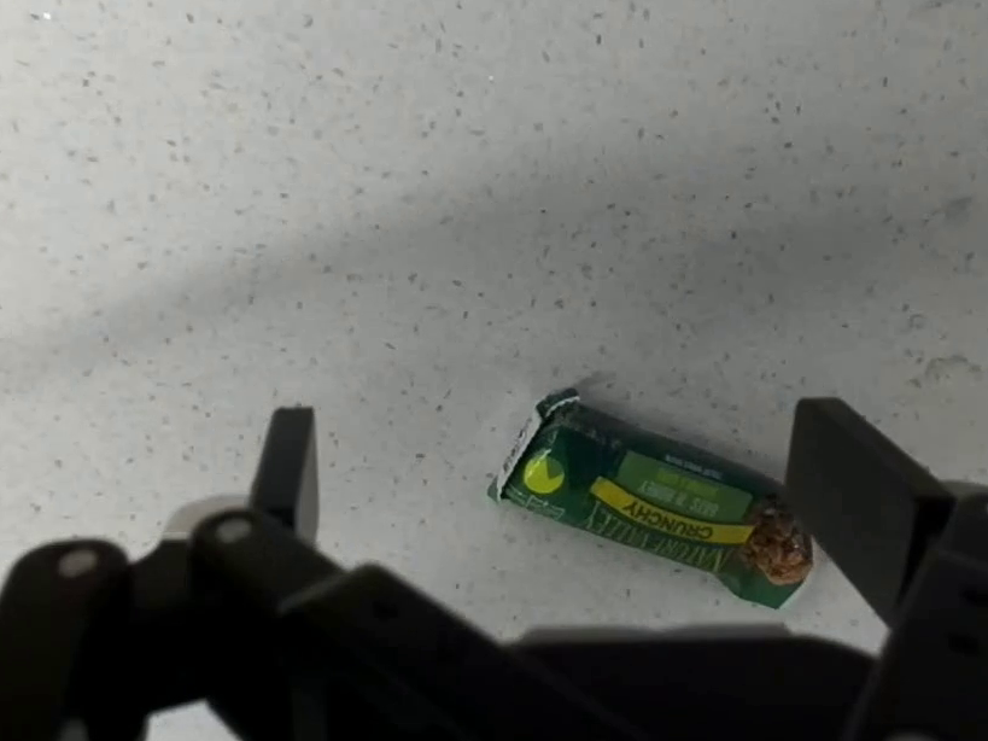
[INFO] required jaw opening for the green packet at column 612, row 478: 0.041 m
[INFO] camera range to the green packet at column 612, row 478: 0.309 m
